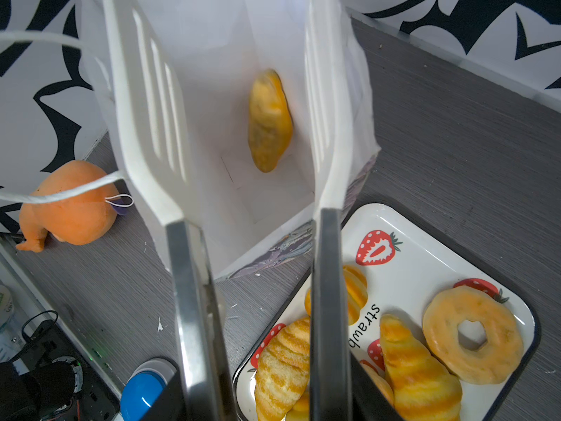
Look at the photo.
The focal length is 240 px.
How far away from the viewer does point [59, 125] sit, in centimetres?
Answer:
Approximately 45.3 centimetres.
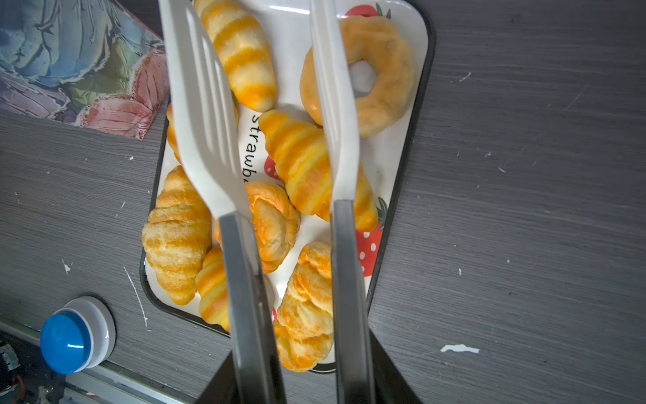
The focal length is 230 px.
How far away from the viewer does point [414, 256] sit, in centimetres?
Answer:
Approximately 22.9 centimetres.
